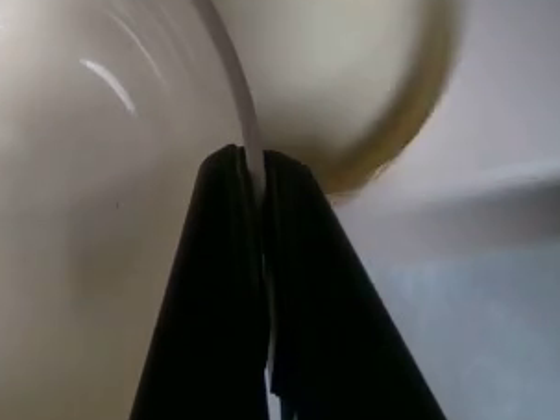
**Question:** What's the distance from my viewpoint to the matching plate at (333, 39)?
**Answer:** It's about 23.5 cm away.

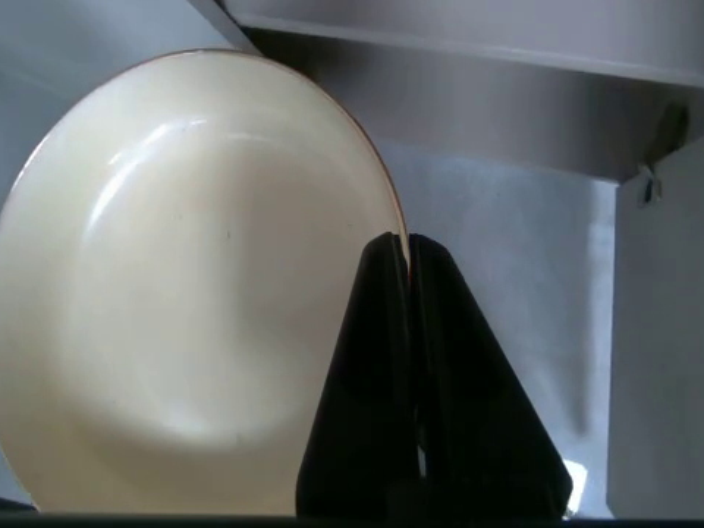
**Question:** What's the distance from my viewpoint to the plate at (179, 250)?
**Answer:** It's about 17.2 cm away.

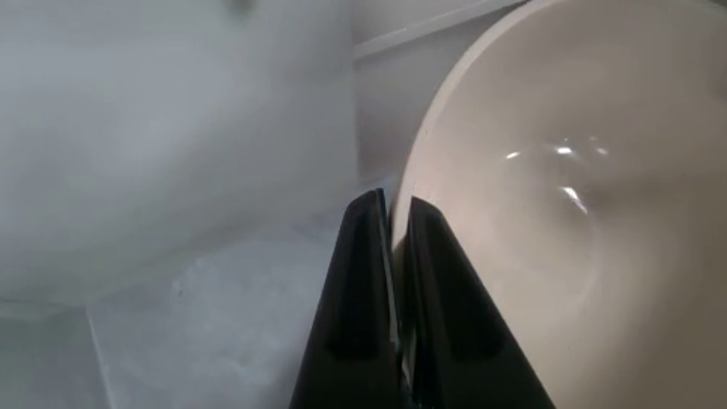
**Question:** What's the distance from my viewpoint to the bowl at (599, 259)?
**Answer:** It's about 16.1 cm away.

